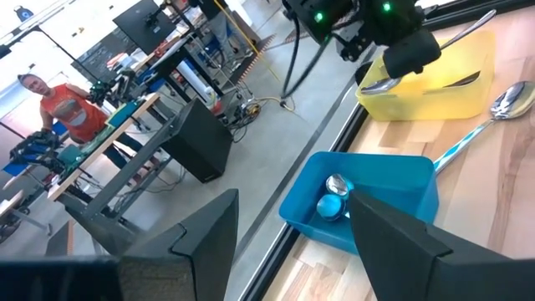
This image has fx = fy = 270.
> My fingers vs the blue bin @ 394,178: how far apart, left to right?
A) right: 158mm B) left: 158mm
A) right: 158mm
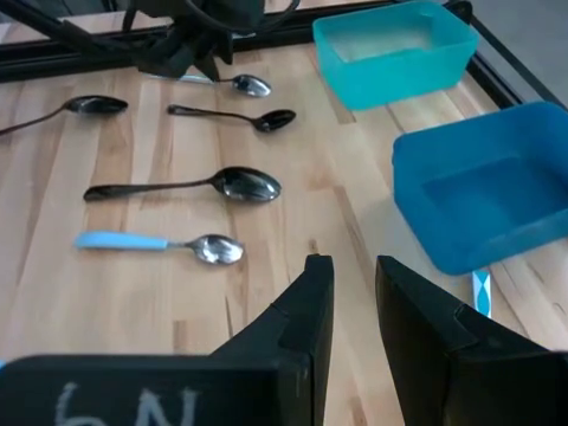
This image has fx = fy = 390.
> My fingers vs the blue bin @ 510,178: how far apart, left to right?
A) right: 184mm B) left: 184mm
A) right: 184mm
